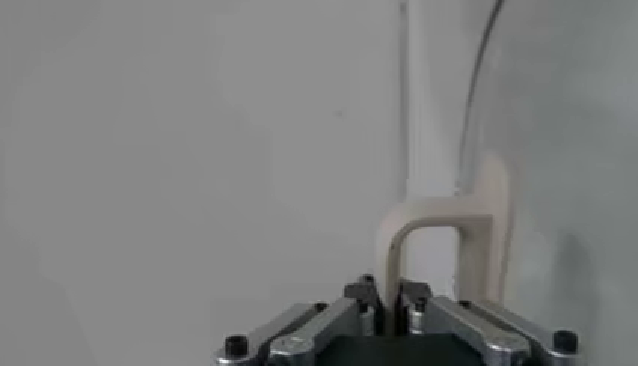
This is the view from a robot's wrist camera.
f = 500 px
Find the difference in distance from the camera, the surface at (x=231, y=30) versus the surface at (x=631, y=219). Use mm. Reply in plain English.
The surface at (x=231, y=30) sits deeper in the scene than the surface at (x=631, y=219), by 331 mm.
What depth does the camera see the surface at (x=557, y=101) at? Use mm. Reply in plain English.
The surface at (x=557, y=101) lies at roughly 216 mm from the camera.
Need to know if the surface at (x=226, y=149) is further from the camera than the surface at (x=433, y=103).
yes
What distance is the surface at (x=205, y=298) from the camera at? Use mm. Reply in plain English.
Measured from the camera, the surface at (x=205, y=298) is 586 mm away.
What's the distance from my viewpoint to the surface at (x=599, y=160)? Use mm. Reply in plain English.
Measured from the camera, the surface at (x=599, y=160) is 188 mm away.
how far apart the surface at (x=599, y=160) and the surface at (x=433, y=103)
Use mm. Reply in plain English.
Taking depth into account, the surface at (x=599, y=160) and the surface at (x=433, y=103) are 235 mm apart.
What is the distance between the surface at (x=631, y=219) and the surface at (x=557, y=101), measured point to point? Use mm. Reply in plain English.
As the crow flies, the surface at (x=631, y=219) to the surface at (x=557, y=101) is 67 mm.
